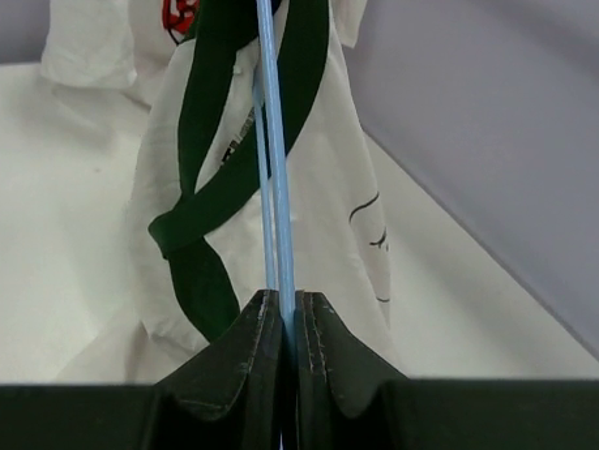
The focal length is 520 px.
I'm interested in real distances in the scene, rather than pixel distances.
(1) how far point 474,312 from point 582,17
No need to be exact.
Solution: Approx. 0.35 meters.
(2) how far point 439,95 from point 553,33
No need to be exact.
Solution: Approx. 0.17 meters.
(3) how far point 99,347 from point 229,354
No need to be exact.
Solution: Approx. 0.38 meters.
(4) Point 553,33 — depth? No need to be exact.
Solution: Approx. 0.60 meters.
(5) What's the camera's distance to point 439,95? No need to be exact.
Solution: Approx. 0.73 meters.
